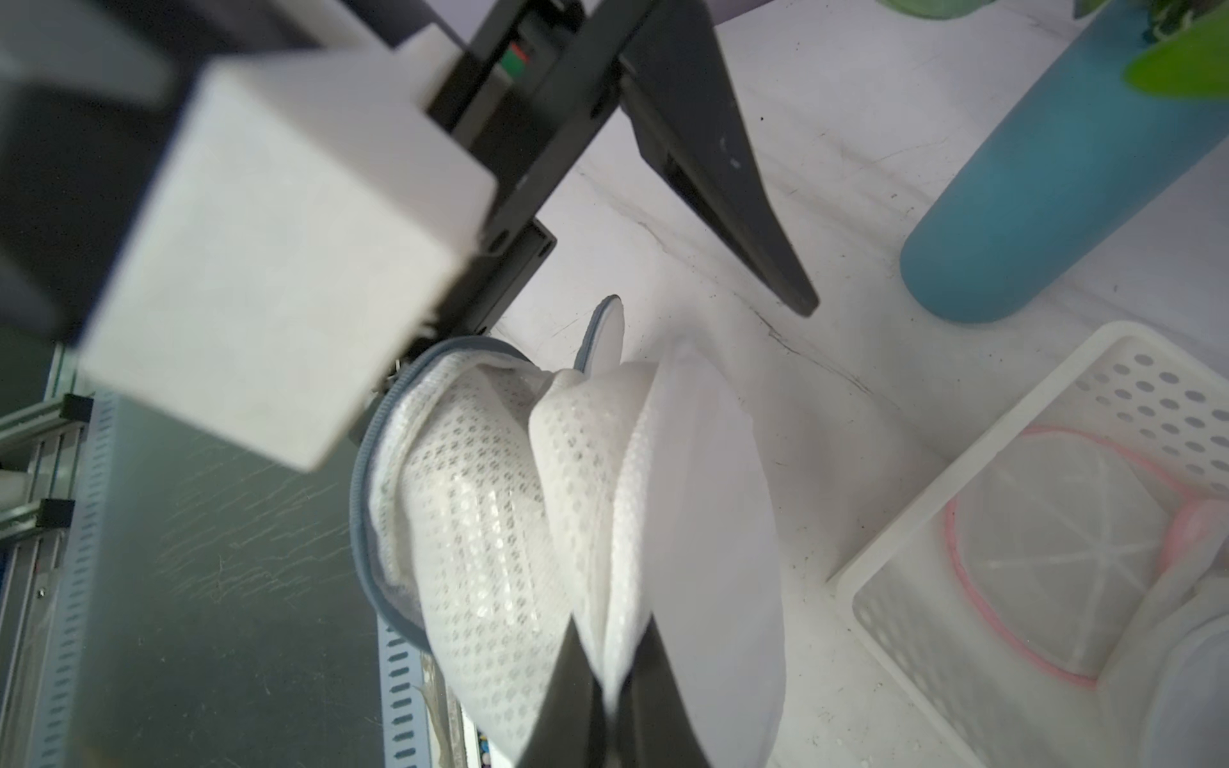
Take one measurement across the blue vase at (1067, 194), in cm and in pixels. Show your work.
True size: about 8.8 cm
Edges: (1003, 121), (1105, 237)
Apparent size = sqrt((1105 - 1003)^2 + (237 - 121)^2) = 154 px
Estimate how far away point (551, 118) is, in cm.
9.8
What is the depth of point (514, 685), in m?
0.093
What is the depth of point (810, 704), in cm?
31.1
